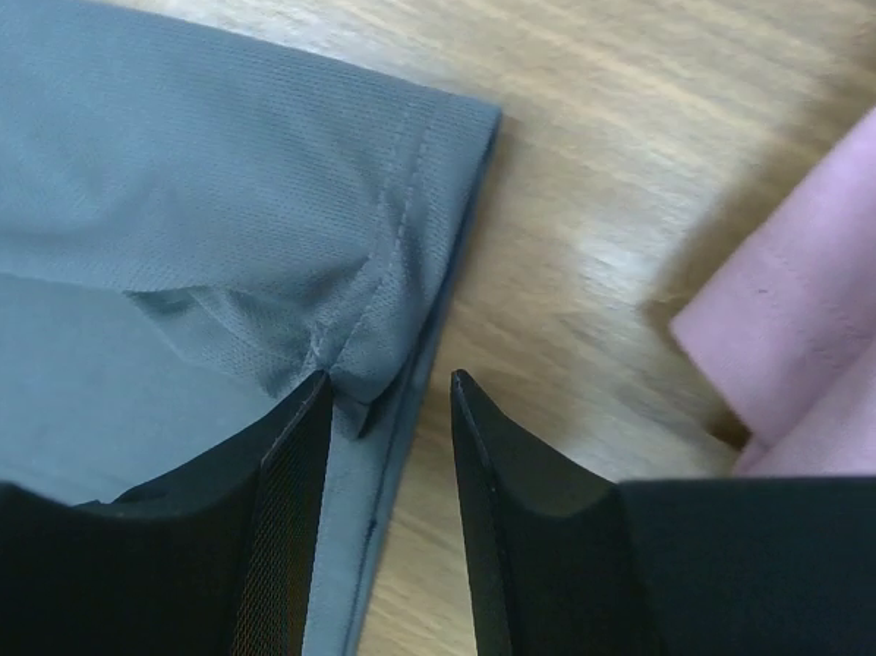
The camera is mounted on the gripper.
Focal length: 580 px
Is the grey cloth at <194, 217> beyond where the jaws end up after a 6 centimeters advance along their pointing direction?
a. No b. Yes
a.
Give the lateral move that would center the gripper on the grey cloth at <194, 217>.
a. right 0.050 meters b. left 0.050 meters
b.
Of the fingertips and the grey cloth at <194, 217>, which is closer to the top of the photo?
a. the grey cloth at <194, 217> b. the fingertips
a.
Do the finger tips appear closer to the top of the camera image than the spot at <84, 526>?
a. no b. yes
b.
